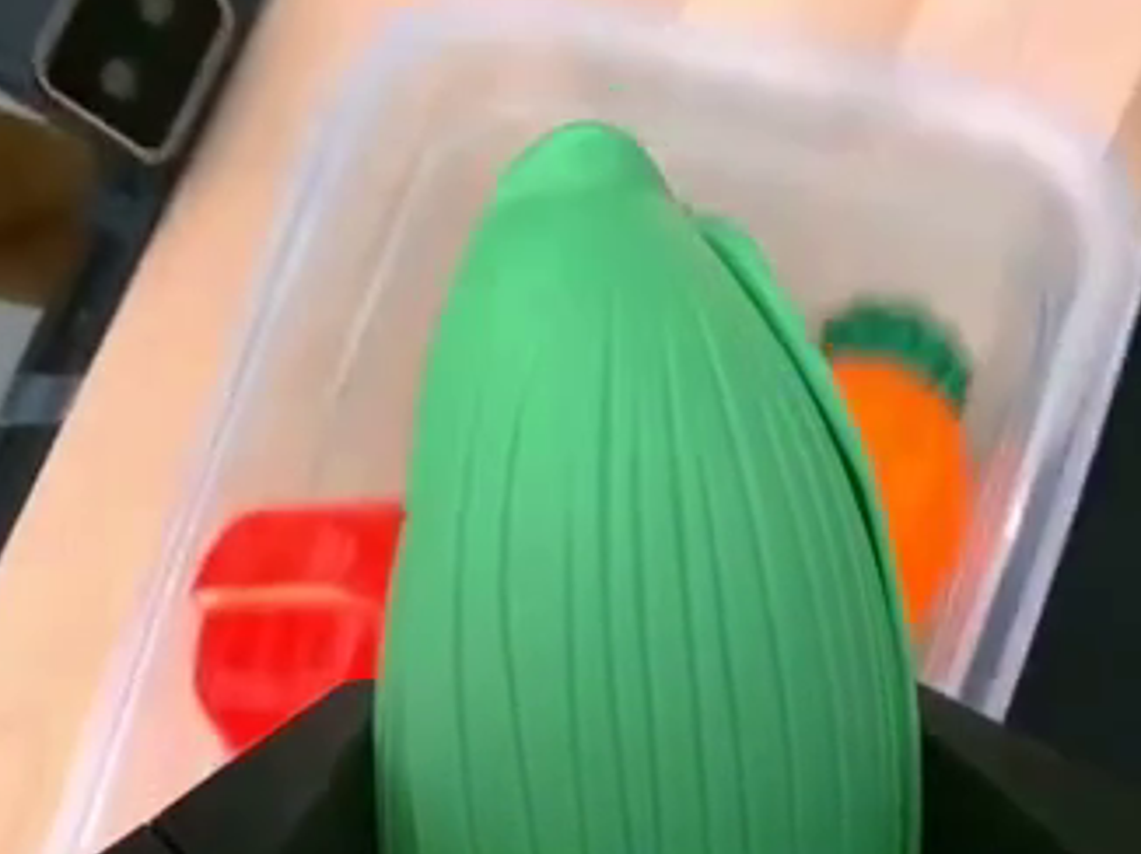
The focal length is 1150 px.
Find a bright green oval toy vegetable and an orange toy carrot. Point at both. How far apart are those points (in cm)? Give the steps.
Bright green oval toy vegetable: at (642, 701), depth ≈ 7.7 cm
Orange toy carrot: at (890, 348), depth ≈ 21.1 cm
Difference in the image plane ≈ 7.4 cm
Depth difference = 21.1 - 7.7 = 13.4 cm
Distance = √(difference in the image plane² + depth difference²) = √(7.4² + 13.4²) = 15.3 cm
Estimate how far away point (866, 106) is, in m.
0.230
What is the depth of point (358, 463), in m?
0.253
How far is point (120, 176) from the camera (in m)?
0.270
